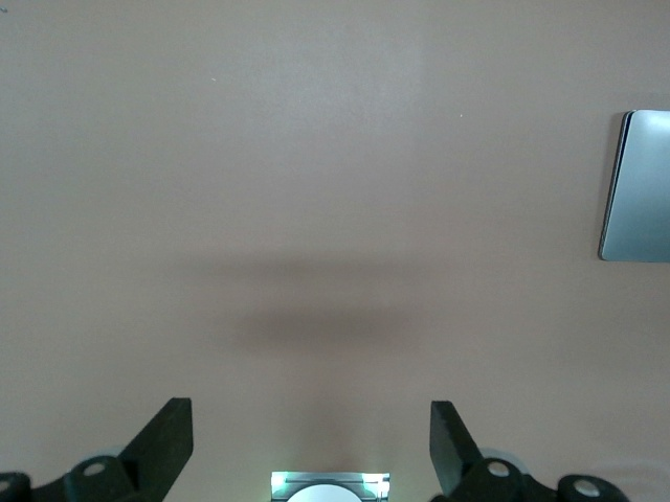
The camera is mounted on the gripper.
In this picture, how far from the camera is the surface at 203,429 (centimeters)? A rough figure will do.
63

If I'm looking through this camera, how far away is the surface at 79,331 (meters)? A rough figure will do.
0.59

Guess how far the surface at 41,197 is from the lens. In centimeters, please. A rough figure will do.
54

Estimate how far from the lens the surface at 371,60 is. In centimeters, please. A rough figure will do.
52

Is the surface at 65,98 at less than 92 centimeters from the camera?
Yep

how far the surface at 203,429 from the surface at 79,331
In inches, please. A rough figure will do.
9

